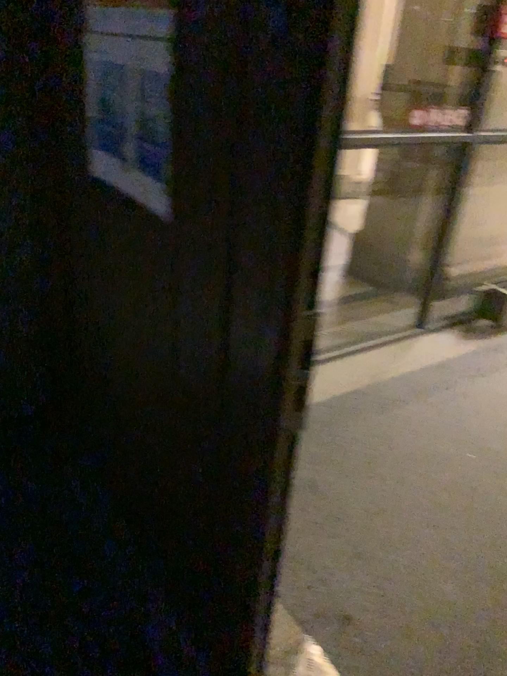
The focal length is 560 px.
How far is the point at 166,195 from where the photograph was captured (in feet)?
3.37

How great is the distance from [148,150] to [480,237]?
11.0 feet

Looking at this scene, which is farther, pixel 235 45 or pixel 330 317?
pixel 330 317

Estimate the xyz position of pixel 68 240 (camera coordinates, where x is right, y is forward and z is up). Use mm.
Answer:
(-547, 1668, 269)

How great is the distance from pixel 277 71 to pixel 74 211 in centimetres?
102

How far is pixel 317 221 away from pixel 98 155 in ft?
2.57

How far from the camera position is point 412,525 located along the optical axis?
78.9 inches

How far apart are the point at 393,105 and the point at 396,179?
0.50 meters

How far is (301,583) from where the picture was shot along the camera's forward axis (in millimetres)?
1752

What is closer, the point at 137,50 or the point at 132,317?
the point at 137,50

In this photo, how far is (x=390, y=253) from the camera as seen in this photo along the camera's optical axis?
13.5 ft

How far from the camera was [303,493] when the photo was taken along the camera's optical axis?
2098mm

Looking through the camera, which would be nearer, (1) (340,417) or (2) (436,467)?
(2) (436,467)

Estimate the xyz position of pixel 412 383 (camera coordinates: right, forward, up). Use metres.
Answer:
(0.82, 2.88, -0.27)

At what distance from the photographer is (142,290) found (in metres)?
1.25

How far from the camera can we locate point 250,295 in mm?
855

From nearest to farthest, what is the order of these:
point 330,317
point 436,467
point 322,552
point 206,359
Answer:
1. point 206,359
2. point 322,552
3. point 436,467
4. point 330,317

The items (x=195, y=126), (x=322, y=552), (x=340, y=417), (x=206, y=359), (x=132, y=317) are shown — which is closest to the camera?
(x=195, y=126)

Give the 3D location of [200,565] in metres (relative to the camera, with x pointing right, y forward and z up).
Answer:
(-0.12, 1.28, -0.53)

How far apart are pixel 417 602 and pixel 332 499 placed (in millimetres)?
466

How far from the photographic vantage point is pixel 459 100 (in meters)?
3.43

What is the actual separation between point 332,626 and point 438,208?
293 cm

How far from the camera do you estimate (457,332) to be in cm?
347
